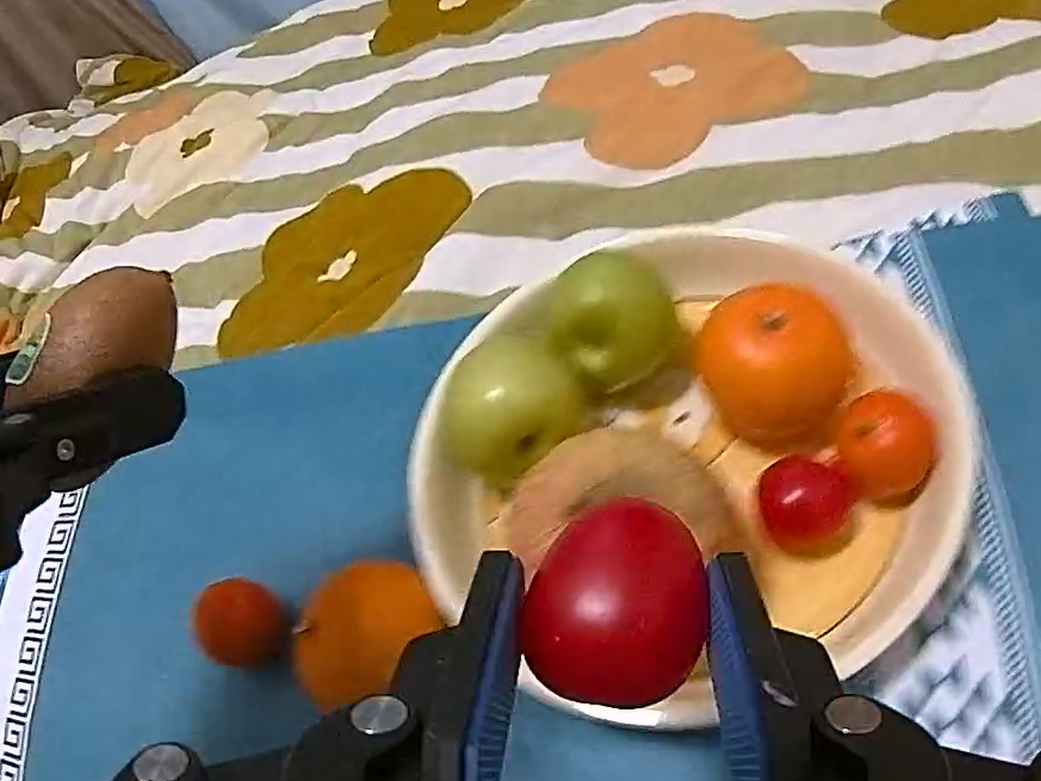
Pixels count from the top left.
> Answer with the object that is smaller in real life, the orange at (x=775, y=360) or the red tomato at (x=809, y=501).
red tomato
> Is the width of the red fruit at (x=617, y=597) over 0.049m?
no
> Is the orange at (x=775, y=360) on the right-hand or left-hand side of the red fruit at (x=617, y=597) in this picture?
right
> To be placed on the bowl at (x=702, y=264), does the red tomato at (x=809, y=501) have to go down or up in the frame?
up
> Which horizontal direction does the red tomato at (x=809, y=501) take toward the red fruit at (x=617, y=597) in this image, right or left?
left
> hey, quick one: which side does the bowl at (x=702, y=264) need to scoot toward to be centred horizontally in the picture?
left
